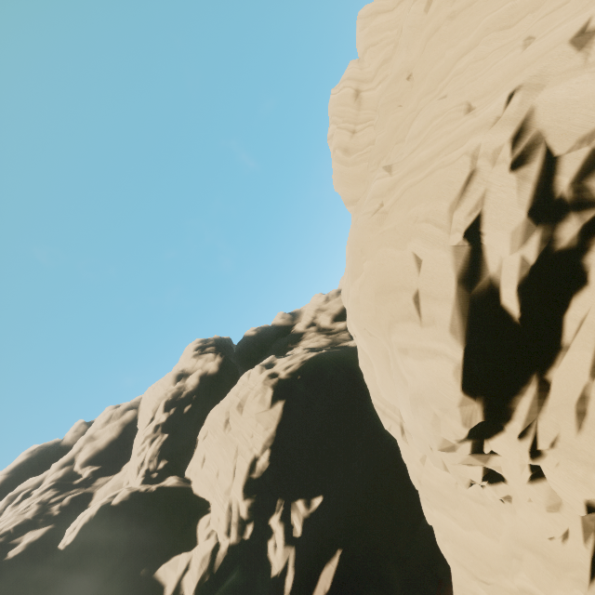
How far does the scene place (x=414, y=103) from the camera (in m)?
15.9

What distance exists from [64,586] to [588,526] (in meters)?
64.8

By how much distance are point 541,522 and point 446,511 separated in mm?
8265

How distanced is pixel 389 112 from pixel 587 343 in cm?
1571

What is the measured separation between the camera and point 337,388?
5344cm

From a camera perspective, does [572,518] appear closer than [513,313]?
No

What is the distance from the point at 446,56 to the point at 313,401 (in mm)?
46889

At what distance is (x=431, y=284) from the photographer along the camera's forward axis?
10.0m

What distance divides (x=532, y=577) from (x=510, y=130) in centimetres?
1734

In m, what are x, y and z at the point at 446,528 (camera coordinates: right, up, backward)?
(9.08, -14.05, -18.09)

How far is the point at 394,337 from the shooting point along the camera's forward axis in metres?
11.5

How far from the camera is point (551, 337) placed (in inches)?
360

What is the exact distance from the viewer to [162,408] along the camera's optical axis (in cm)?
6500

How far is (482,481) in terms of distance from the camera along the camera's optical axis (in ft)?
40.8

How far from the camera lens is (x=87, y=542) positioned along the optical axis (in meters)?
47.5

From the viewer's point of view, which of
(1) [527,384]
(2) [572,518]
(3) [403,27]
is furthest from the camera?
(3) [403,27]

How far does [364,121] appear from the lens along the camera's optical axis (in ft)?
72.5

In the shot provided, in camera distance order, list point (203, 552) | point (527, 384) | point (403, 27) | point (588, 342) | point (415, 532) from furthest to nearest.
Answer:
point (203, 552)
point (415, 532)
point (403, 27)
point (527, 384)
point (588, 342)

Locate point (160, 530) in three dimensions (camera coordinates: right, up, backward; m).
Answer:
(-22.28, -37.84, -48.34)

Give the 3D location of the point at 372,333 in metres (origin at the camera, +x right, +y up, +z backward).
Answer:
(3.43, -1.64, -13.65)

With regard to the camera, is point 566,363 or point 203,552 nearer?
point 566,363

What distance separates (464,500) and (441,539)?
551 centimetres
